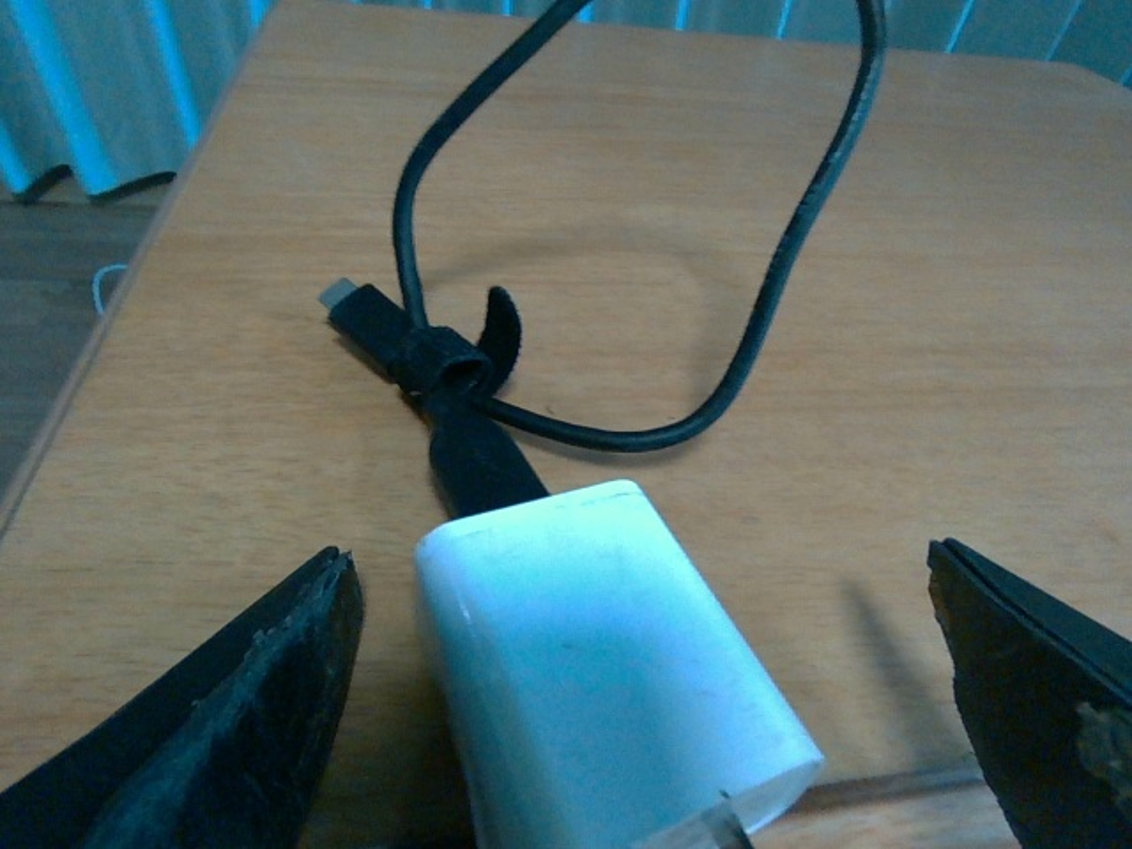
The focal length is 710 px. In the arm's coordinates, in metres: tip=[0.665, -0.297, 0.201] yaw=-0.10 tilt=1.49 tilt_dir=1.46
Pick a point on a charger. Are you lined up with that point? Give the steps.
Charger: pixel (602, 680)
Where the gripper would land if it went straight down: (628, 583)
Error right in the picture ~ -0.004 m
Error up in the picture ~ -0.019 m
Picture right, in the arm's axes = (cos(yaw), sin(yaw)) = (cos(-0.10), sin(-0.10)) = (0.995, -0.100)
Picture up, in the arm's axes = (-sin(yaw), cos(yaw)) = (0.100, 0.995)
Move = error right * picture right + error up * picture up = -0.004 * (0.995, -0.100) + (-0.019) * (0.100, 0.995) = (-0.006, -0.019) m
Target = tip + move = (0.665, -0.297) + (-0.006, -0.019) = (0.659, -0.316) m
Length of the move = sqrt((-0.006)**2 + (-0.019)**2) = 0.01992 m
Lined up (within 0.02 m)? 0.01992 < 0.02, so yes
